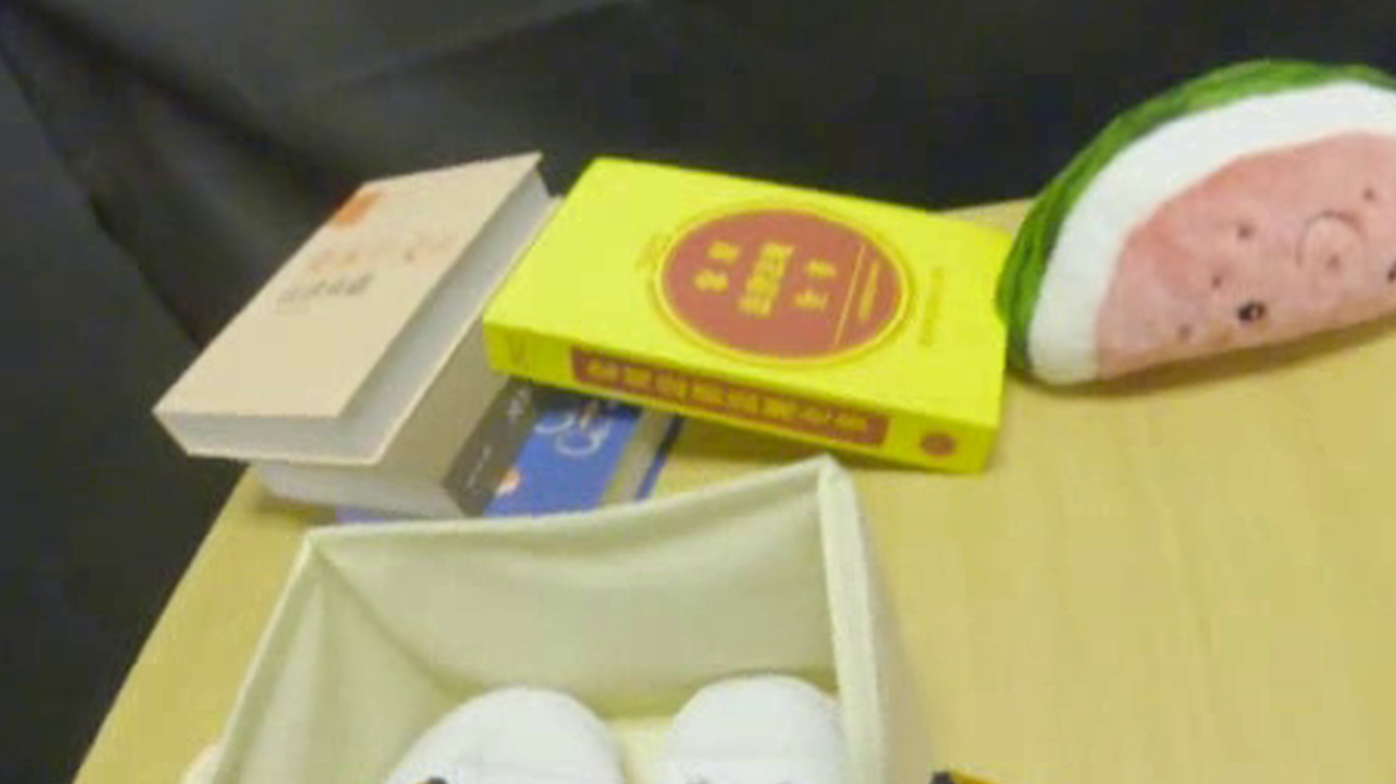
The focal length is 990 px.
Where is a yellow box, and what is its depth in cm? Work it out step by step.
Pixel: (742, 302)
Edges: (519, 258), (1005, 356)
Span in pixels = √((1005 − 519)² + (356 − 258)²) = 496 px
Actual span ≈ 26.9 cm
Distance = focal length × actual span ÷ span in pixels = 990 × 26.9 ÷ 496 = 53.7 cm
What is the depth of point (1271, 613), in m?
0.364
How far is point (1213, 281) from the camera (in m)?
0.446
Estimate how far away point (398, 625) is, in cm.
35.8
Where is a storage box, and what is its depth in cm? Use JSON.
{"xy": [631, 601], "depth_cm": 33.3}
